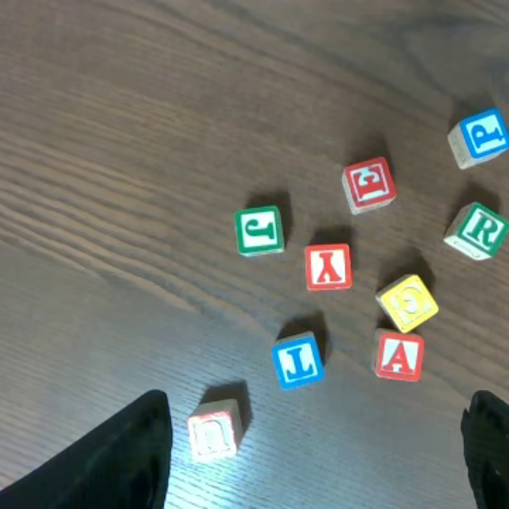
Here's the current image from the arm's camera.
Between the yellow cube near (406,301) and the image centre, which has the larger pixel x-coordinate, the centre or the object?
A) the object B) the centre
A) the object
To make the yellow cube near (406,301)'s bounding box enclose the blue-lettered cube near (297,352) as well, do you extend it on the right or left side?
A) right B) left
B) left
